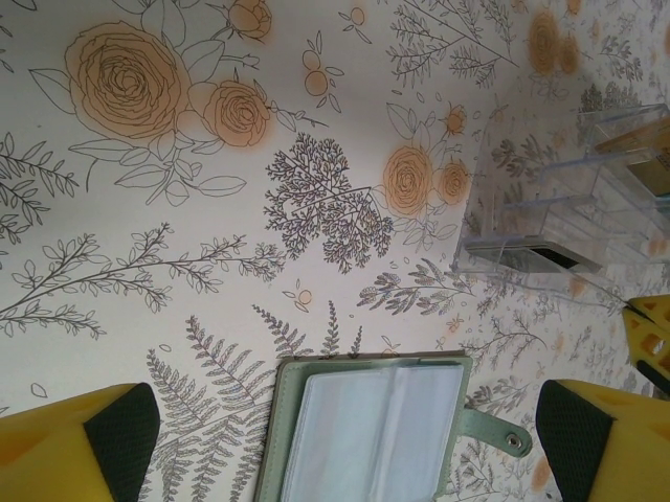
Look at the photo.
(1) Which way must you shift to be aligned with the open card holder seen at 366,419: left or right? Answer in a sentence.
Solution: That's right.
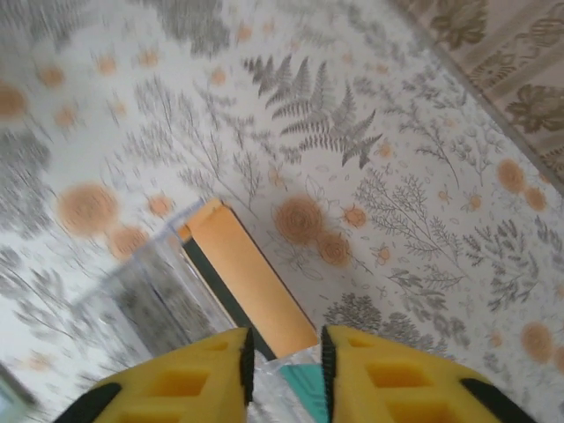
(2) Which way must you shift to be aligned with the tan-orange card seen at 251,282: left or right? Answer in a sentence.
Solution: That's left.
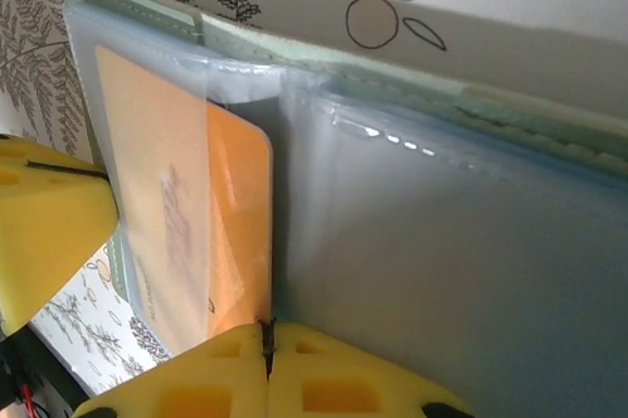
(3) Which way must you shift to be aligned with the card holder seen at 459,276: left or right? Answer in a sentence.
Solution: That's right.
